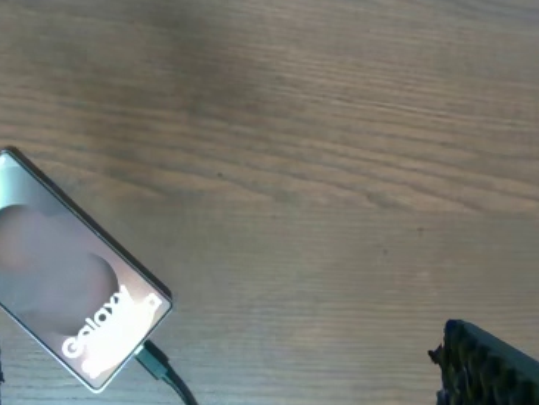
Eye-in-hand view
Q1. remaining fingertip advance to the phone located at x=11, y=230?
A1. About 208 mm.

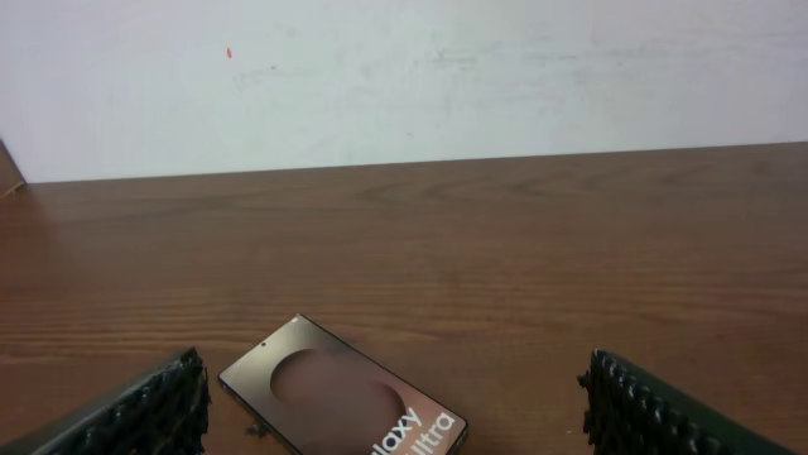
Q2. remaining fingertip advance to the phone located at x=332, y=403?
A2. About 120 mm.

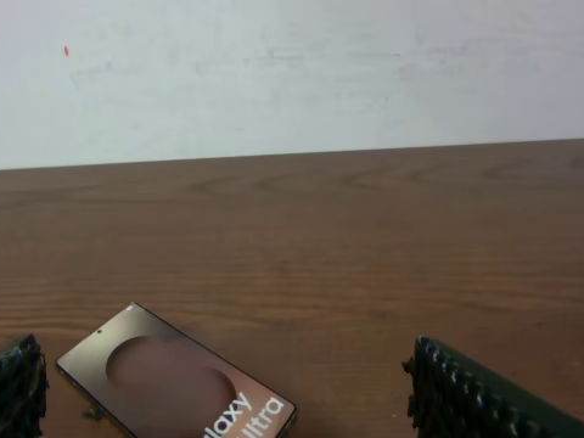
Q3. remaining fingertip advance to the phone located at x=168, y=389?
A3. About 119 mm.

